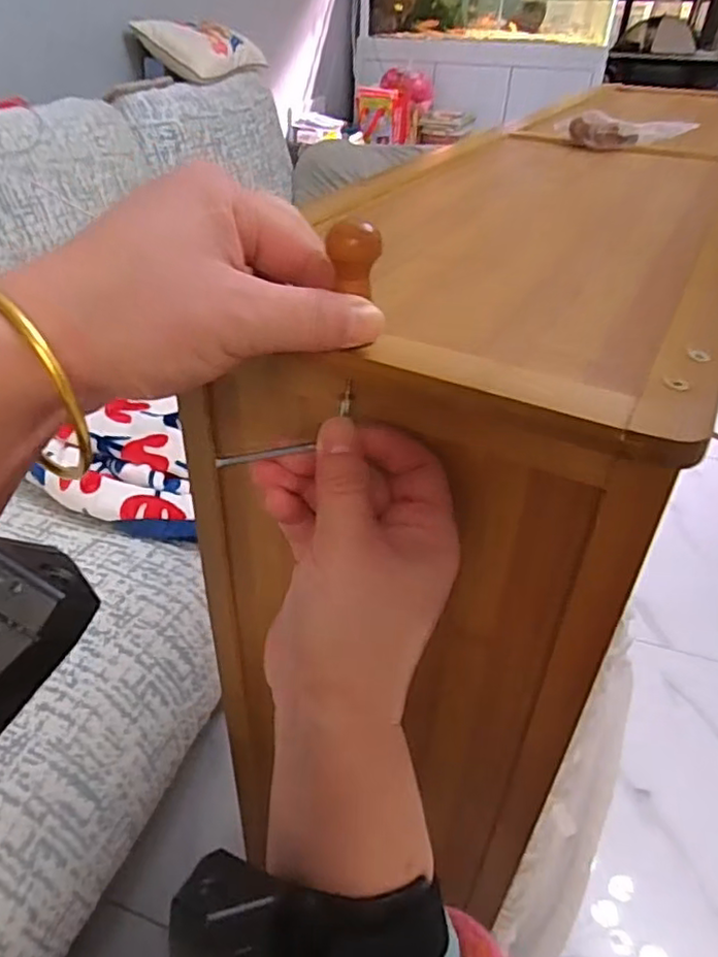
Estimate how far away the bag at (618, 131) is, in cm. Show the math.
Edge pixels: (555, 130), (698, 124)
Real size ≈ 11.4 cm
Size in the image = √((698 − 555)² + (130 − 124)²) = 143 px
Focal length ≈ 650 px
Distance from the camera = focal length × real size / size in the image = 650 × 11.4 / 143 = 51.8 cm
